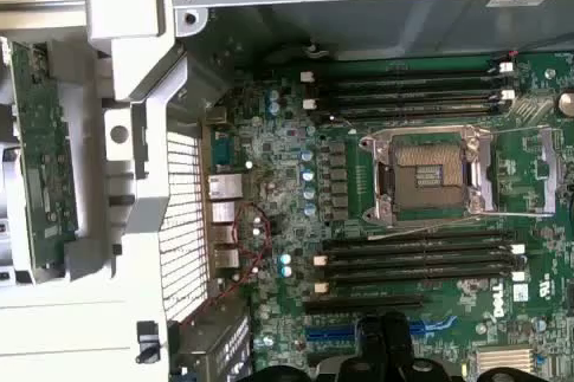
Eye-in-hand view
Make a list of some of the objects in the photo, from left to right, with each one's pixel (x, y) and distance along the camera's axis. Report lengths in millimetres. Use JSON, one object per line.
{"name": "green circuit board", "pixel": [43, 133], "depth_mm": 318}
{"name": "black RAM slot", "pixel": [333, 266], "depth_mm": 356}
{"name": "black RAM slot", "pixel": [337, 105], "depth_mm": 355}
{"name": "black RAM slot", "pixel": [347, 304], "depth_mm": 357}
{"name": "black RAM slot", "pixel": [380, 92], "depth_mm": 356}
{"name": "black RAM slot", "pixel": [395, 75], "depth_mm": 355}
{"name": "black RAM slot", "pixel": [423, 240], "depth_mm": 358}
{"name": "black RAM slot", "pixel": [481, 110], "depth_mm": 355}
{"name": "black RAM slot", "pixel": [495, 270], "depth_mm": 356}

